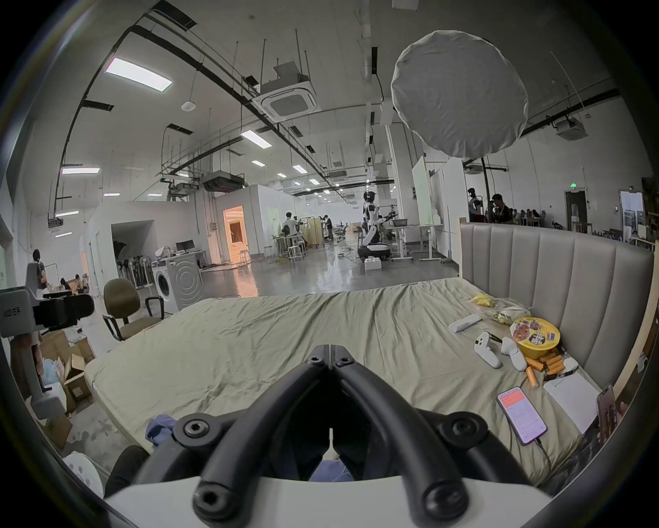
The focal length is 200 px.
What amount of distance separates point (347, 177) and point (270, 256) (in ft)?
14.574

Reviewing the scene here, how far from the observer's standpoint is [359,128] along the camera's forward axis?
6616mm

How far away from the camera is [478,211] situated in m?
3.657

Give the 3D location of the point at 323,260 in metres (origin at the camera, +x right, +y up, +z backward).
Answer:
(-0.168, 0.119, -5.495)

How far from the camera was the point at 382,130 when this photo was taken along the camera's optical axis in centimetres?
597.0

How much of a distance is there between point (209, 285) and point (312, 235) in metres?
4.256

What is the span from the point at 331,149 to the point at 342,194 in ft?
7.516

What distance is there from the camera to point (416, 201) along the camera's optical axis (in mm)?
5438

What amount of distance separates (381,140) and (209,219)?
7.517m

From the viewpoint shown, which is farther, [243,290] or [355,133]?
[355,133]

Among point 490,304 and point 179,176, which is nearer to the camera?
point 490,304

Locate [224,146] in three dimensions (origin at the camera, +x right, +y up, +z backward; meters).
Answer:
(-3.040, 3.386, -4.428)

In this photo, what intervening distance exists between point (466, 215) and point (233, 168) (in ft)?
26.276

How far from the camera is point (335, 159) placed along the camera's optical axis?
24.837 ft

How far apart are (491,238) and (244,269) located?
6091 millimetres

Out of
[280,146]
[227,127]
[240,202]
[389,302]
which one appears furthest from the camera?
[240,202]

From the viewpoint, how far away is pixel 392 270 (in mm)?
3408

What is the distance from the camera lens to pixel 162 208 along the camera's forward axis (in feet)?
17.599

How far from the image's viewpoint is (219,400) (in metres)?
0.397

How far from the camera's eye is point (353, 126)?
648.0 centimetres

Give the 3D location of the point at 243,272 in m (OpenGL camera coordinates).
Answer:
(-2.486, -0.235, -5.296)

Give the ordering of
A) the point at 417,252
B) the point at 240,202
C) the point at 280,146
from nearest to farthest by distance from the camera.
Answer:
the point at 417,252, the point at 280,146, the point at 240,202

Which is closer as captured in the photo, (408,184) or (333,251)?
(408,184)
